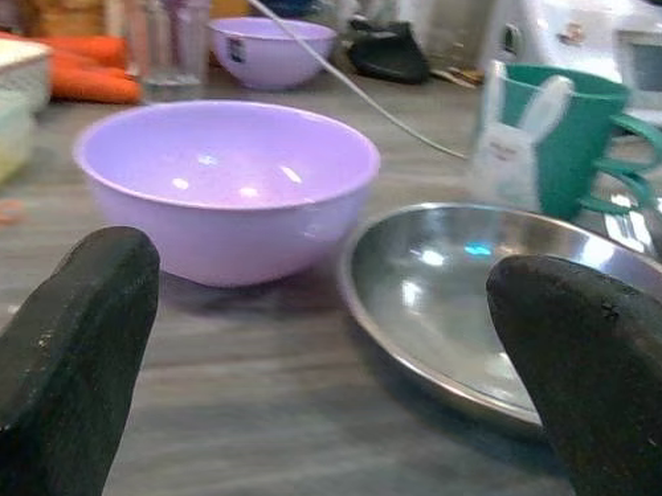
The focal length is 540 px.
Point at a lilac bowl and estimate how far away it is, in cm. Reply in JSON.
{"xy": [224, 177], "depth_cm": 31.1}
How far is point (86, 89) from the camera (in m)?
0.500
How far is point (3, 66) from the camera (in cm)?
39.6
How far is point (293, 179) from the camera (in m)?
0.305
